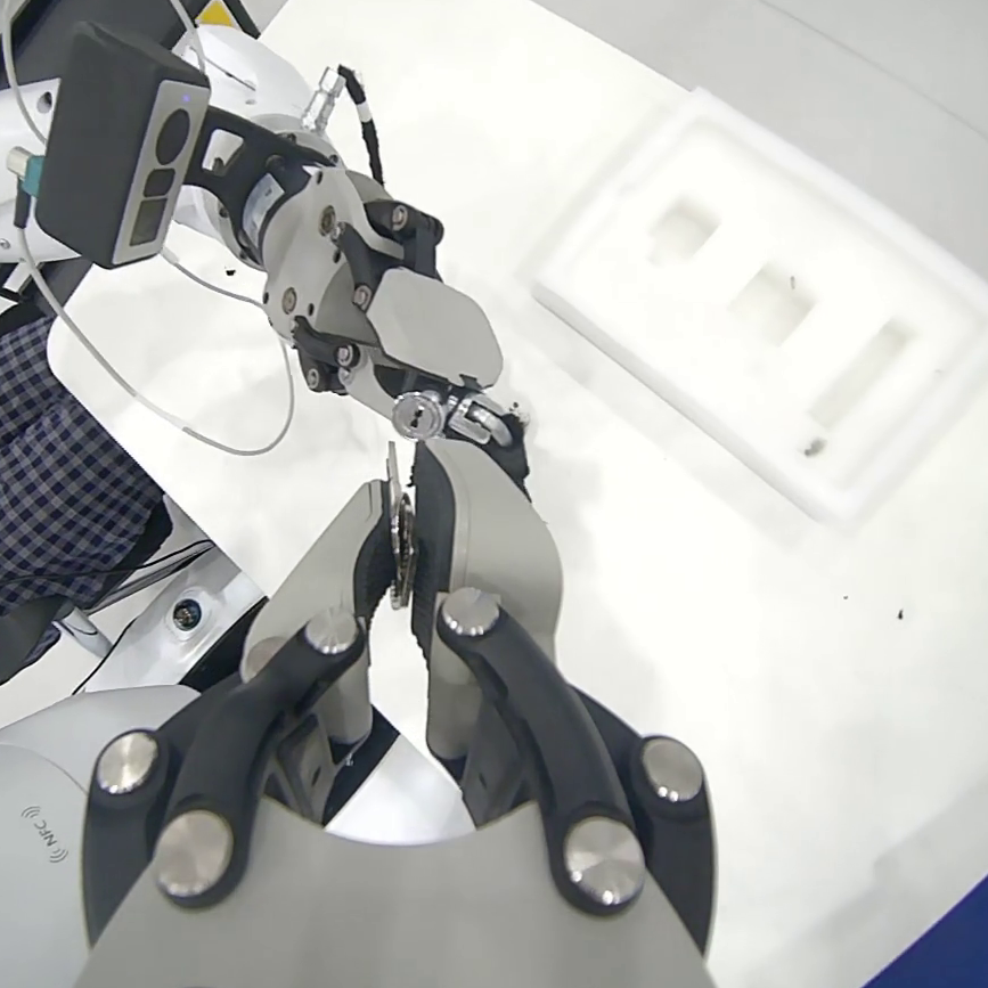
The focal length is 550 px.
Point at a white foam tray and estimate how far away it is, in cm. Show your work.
Location: (752, 287)
Edges: (609, 172), (941, 433)
Size in the image = sqrt((941 - 609)^2 + (433 - 172)^2) = 422 px
Actual size: about 32.8 cm
Distance = focal length * actual size / size in the image = 550 * 32.8 / 422 = 42.7 cm
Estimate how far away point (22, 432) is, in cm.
68.7
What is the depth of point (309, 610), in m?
0.093
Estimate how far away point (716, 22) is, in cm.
102.9
